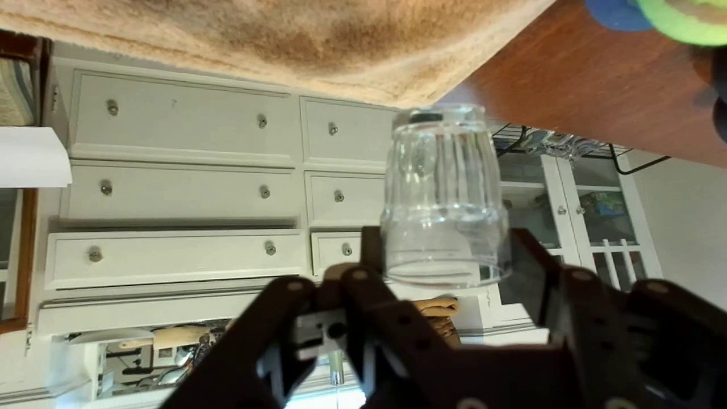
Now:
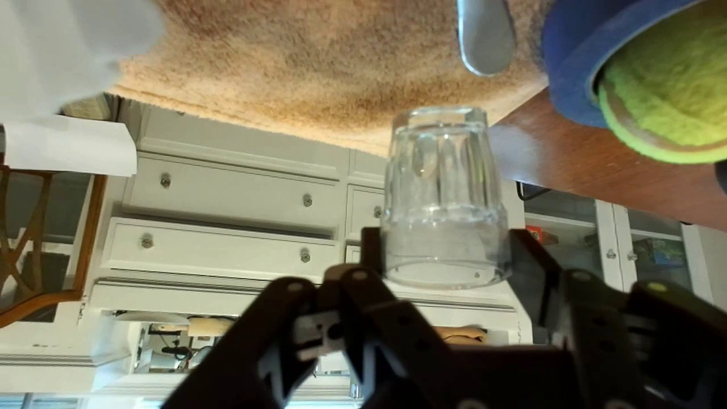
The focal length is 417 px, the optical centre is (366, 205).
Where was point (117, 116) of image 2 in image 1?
[42, 119]
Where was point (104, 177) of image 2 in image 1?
[35, 191]
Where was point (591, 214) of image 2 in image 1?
[539, 175]
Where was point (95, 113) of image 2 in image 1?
[15, 119]
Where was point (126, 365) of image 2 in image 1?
[88, 392]
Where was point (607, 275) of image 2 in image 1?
[560, 231]
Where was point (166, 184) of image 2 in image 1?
[107, 191]
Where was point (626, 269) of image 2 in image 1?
[576, 223]
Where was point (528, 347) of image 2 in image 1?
on the gripper
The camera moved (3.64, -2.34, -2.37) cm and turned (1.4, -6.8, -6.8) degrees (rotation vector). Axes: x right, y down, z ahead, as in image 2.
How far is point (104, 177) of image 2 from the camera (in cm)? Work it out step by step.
Same point in image 1: (35, 191)
Lens distortion: small
With the camera's turn undone = (35, 191) rotated by (-1.4, 6.8, 6.8) degrees = (112, 169)
Shift in x = 112 − 104 = 8 px, too small to triangulate
Estimated depth ≈ 119.7 cm
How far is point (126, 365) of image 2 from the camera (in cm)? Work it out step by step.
Same point in image 1: (88, 392)
Lens distortion: small
With the camera's turn undone = (88, 392) rotated by (-1.4, 6.8, 6.8) degrees = (133, 361)
Shift in x = 133 − 126 = 7 px, too small to triangulate
Estimated depth ≈ 143.6 cm
